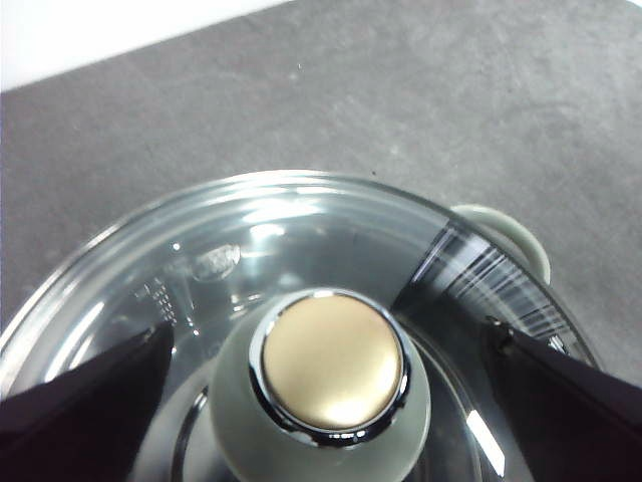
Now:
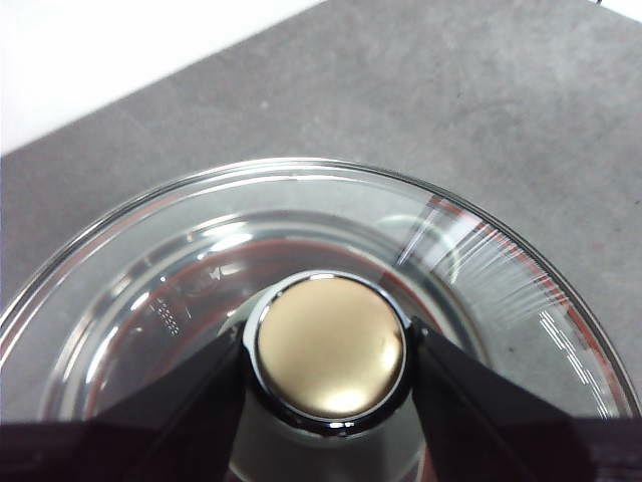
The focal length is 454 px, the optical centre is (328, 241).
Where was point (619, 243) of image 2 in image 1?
out of view
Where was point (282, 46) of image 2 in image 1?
[316, 17]
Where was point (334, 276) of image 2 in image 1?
moved
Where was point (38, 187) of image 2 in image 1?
[23, 137]
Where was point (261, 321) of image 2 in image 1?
moved
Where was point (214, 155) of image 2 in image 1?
[232, 124]
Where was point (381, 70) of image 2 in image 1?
[425, 55]
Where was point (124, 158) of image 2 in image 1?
[128, 116]
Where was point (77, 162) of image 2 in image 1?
[72, 114]
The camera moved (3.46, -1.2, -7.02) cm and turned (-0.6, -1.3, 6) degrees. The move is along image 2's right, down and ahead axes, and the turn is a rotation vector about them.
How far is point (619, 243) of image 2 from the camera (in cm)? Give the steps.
Match in image 1: out of view, so can't triangulate
Depth by eye: about 47.4 cm
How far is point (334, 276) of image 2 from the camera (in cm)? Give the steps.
Match in image 1: it moved, so can't triangulate
Depth by eye: about 11.9 cm
